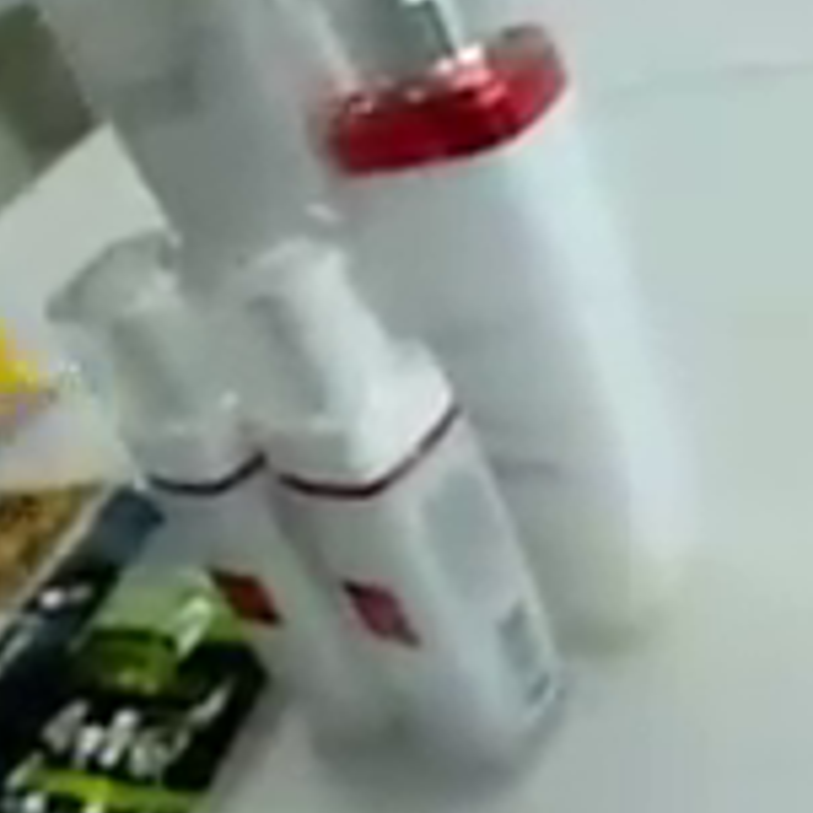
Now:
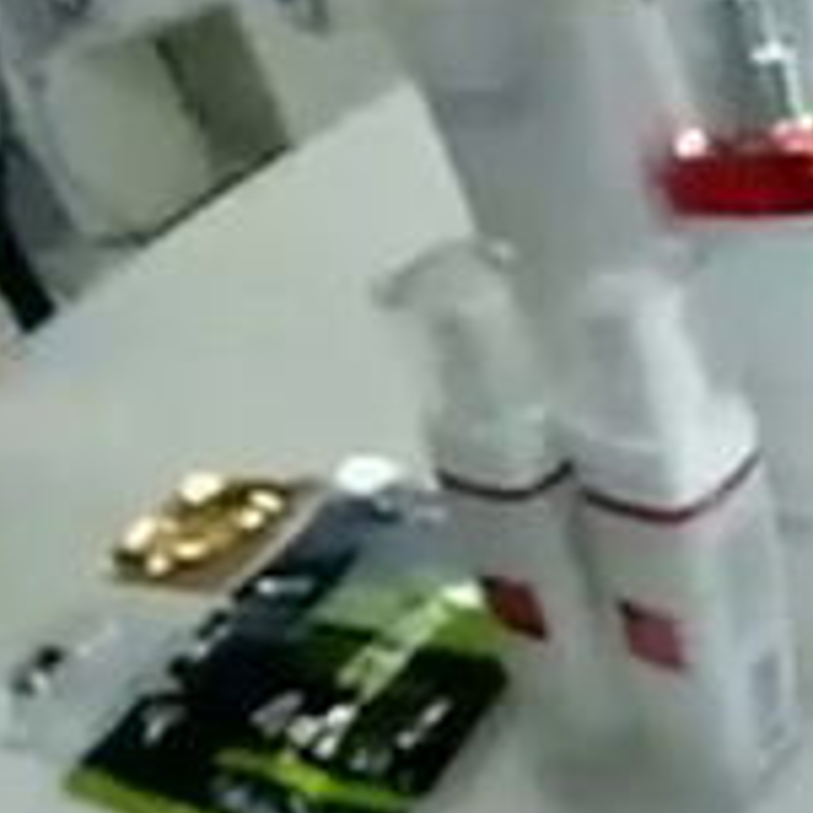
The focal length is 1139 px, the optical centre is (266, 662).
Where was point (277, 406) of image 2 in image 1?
[62, 410]
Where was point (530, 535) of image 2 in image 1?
[242, 526]
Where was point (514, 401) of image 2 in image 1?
[203, 393]
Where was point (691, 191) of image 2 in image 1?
[360, 148]
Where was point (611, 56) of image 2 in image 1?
[262, 23]
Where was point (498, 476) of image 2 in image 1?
[197, 472]
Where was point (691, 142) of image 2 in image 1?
[355, 98]
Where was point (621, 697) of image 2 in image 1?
[370, 673]
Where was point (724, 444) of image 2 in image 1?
[416, 405]
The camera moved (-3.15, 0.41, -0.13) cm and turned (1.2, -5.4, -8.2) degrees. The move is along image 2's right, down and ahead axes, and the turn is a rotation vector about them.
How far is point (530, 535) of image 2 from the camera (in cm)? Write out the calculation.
Match in image 1: (242, 526)
Lens distortion: small
Corrected for the turn = (242, 526) rotated by (-1.2, 5.4, 8.2) degrees = (367, 555)
Parallax in x = 367 - 530 = -163 px
Pixels from centre = 367 - 266 = 101 px
Depth = (focal length * move right - pixels from centre * move ahead) / parallax = (1139 * (-3.15) - 101 * (-0.13)) / (-163) = (-3587.85 - (-13.13)) / (-163) = -3574.72 / (-163) = 21.9 cm
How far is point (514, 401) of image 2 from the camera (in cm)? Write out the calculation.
Match in image 1: (203, 393)
Lens distortion: too large to triangulate
Depth by eye ≈ 19.7 cm
